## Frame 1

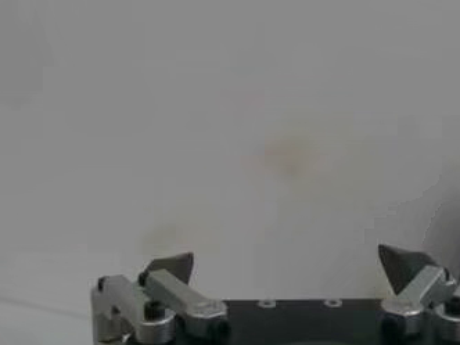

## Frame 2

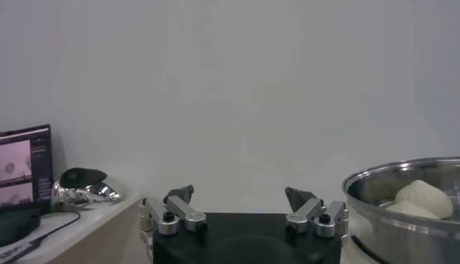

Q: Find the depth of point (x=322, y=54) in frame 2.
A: roughly 64.2cm
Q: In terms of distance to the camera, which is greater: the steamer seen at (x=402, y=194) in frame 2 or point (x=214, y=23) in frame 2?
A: point (x=214, y=23) in frame 2
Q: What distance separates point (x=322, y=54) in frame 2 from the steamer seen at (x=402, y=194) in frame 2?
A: roughly 40.3cm
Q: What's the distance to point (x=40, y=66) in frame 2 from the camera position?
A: roughly 73.2cm
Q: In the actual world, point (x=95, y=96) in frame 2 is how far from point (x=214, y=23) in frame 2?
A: roughly 42.4cm
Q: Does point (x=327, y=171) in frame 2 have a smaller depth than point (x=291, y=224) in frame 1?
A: yes
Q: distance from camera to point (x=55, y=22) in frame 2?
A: roughly 71.7cm
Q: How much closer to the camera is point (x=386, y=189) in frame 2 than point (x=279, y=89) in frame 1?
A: 30.4cm
